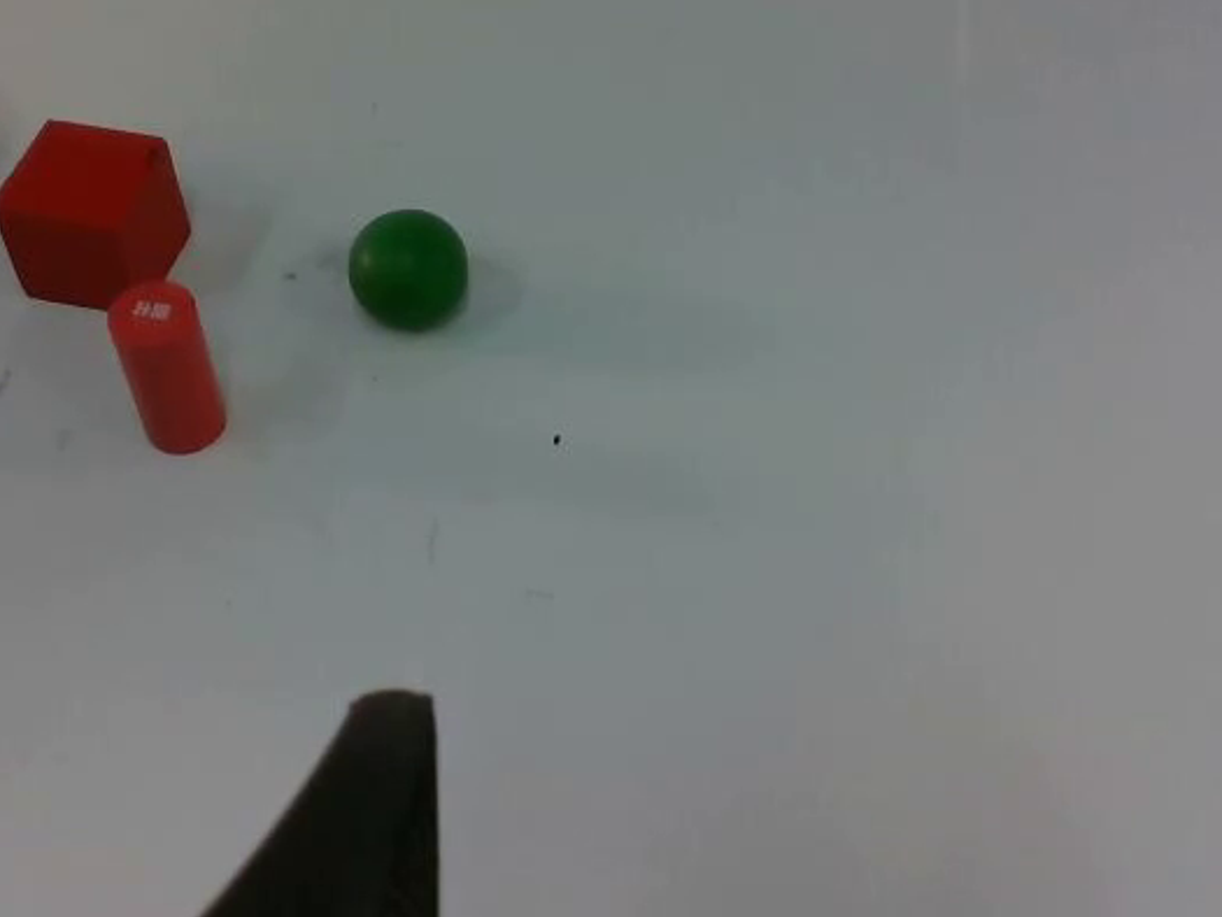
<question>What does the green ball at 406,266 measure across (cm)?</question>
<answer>4.4</answer>
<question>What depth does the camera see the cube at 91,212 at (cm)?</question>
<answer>50.6</answer>
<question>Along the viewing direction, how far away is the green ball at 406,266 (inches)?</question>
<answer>20.0</answer>
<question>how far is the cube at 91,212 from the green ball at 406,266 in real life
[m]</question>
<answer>0.113</answer>
